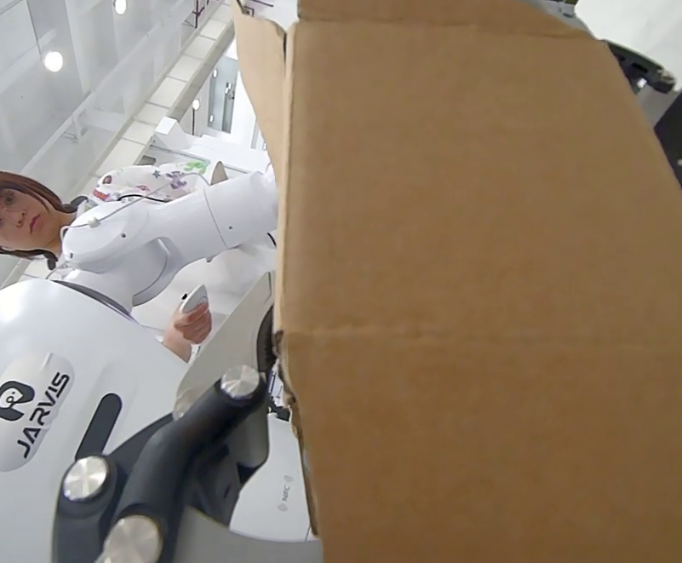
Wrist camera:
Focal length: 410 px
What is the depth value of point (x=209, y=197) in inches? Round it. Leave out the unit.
21
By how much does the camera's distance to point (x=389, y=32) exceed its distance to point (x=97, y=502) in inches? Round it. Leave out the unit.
1
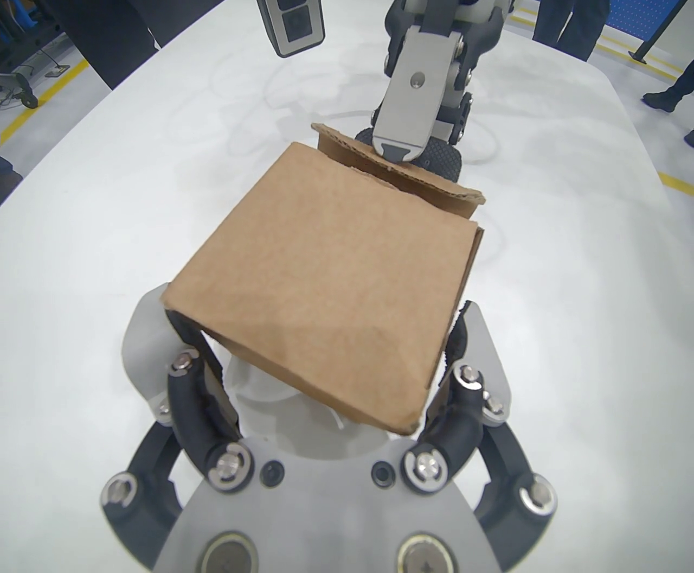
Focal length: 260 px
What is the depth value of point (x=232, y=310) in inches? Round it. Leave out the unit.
3
